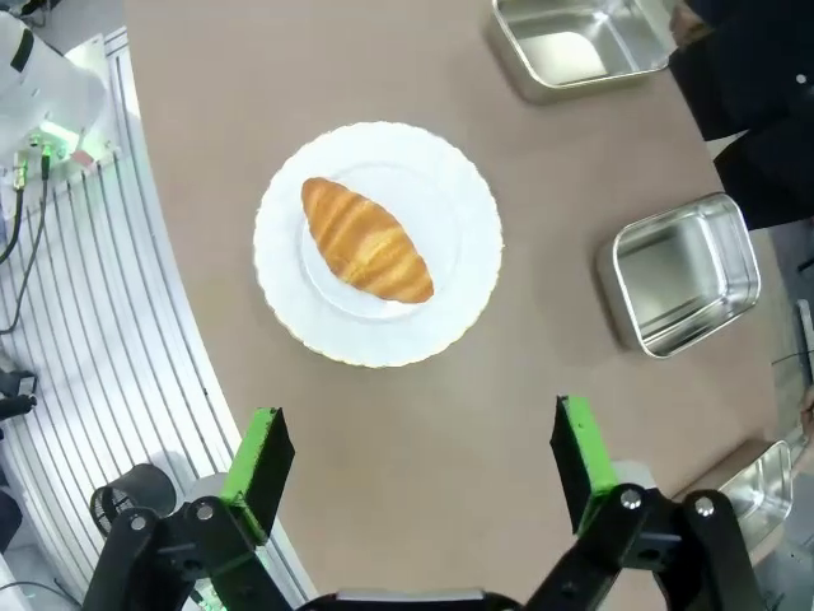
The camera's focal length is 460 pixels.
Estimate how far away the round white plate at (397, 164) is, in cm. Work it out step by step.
Actual size ~ 22.2 cm
Edge pixels: (255, 244), (501, 244)
Size in pixels = 501 - 255 = 246 px
Depth = focal length * actual size / size in pixels = 460 * 22.2 / 246 = 41.5 cm
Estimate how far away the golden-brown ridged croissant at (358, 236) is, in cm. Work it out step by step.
Actual size ~ 12.6 cm
Edge pixels: (320, 179), (401, 300)
Size in pixels = sqrt((401 - 320)**2 + (300 - 179)**2) = 146 px
Depth = focal length * actual size / size in pixels = 460 * 12.6 / 146 = 39.7 cm
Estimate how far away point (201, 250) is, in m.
0.403
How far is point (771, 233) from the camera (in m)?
1.396
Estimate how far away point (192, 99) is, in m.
0.402
